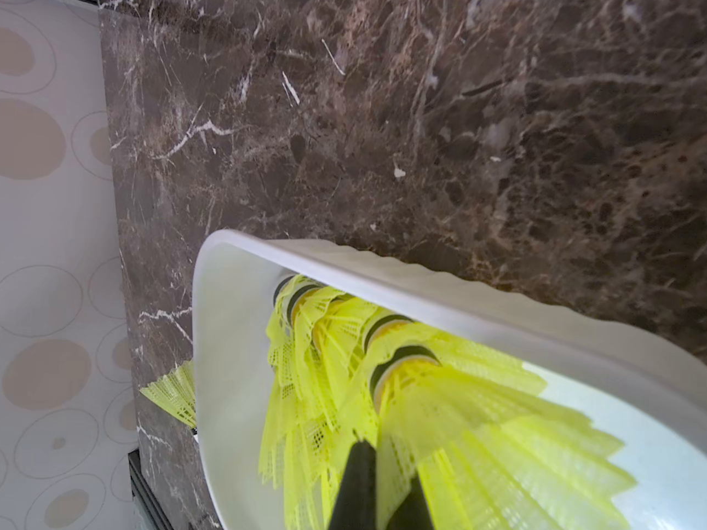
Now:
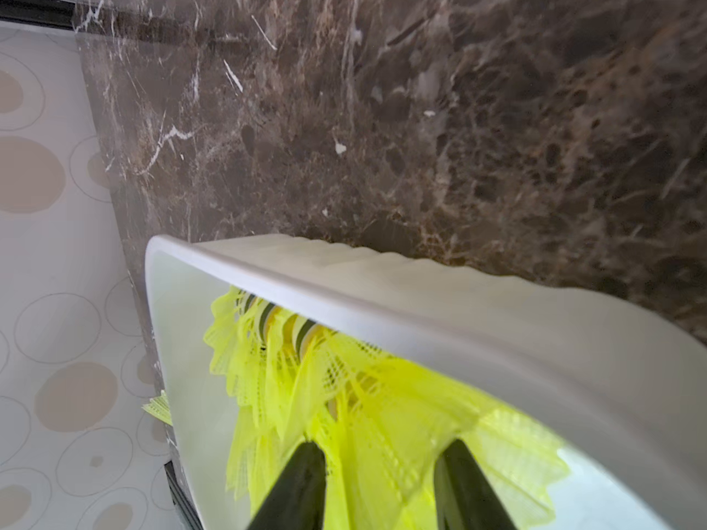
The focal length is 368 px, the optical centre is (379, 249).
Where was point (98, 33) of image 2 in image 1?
[130, 14]
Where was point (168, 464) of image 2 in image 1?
[134, 453]
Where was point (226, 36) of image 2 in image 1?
[289, 51]
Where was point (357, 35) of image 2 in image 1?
[433, 80]
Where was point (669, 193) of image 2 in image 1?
[700, 257]
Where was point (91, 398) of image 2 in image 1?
[62, 377]
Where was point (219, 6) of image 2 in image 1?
[286, 23]
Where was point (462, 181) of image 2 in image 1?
[519, 220]
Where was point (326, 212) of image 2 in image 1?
[374, 227]
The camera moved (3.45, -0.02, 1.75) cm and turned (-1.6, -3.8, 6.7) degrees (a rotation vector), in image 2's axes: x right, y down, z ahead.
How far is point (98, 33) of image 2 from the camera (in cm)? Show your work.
In image 1: (130, 14)
Lens distortion: small, but non-square pixels can throw off triangulation
Depth ≈ 42.5 cm
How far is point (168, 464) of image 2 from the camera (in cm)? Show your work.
In image 1: (134, 453)
Lens distortion: small, but non-square pixels can throw off triangulation
Depth ≈ 69.5 cm
